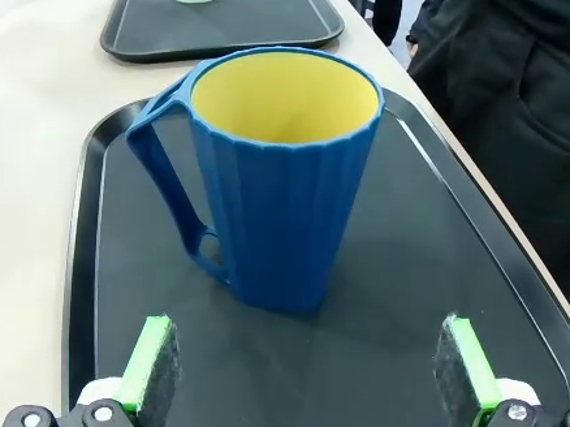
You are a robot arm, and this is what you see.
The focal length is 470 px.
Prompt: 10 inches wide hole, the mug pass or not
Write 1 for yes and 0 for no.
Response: 1

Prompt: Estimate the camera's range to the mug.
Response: 6.6 inches

